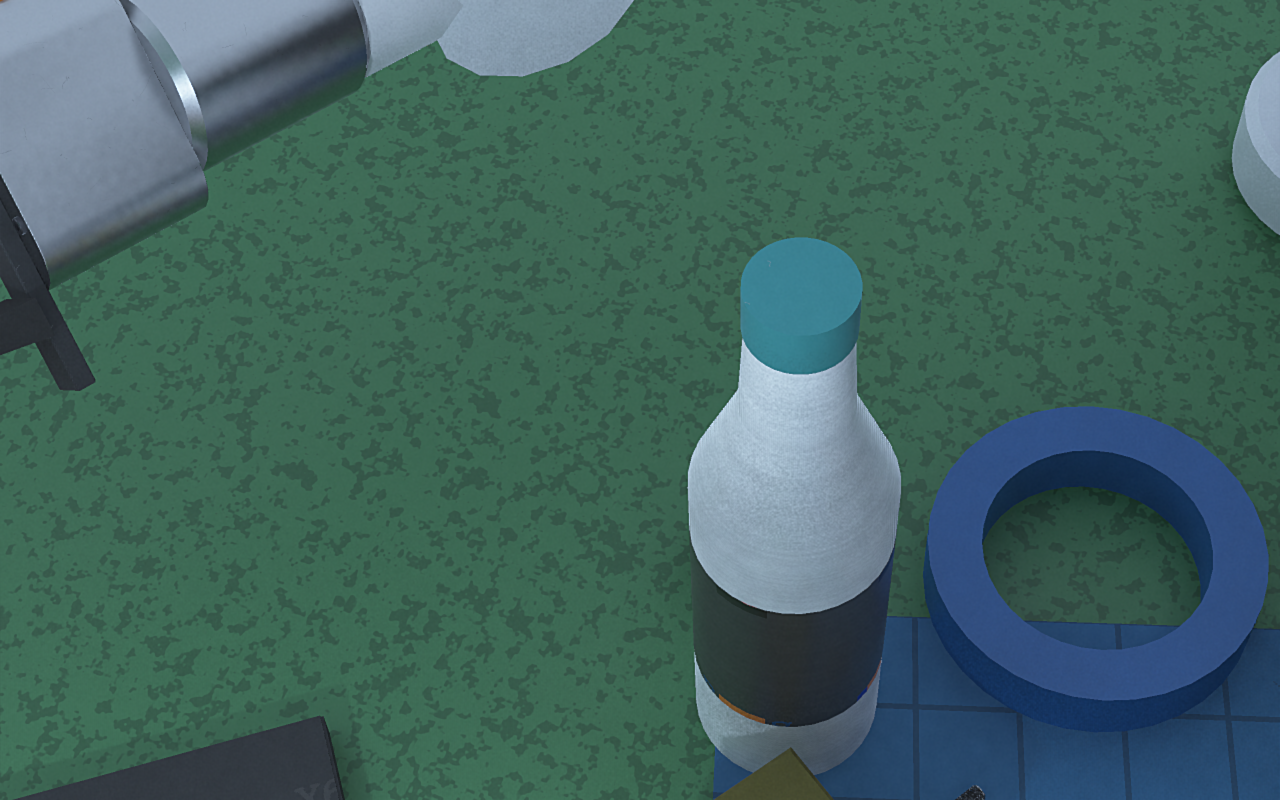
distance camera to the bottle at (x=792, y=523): 600 mm
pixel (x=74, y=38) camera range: 599 mm
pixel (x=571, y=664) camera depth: 753 mm
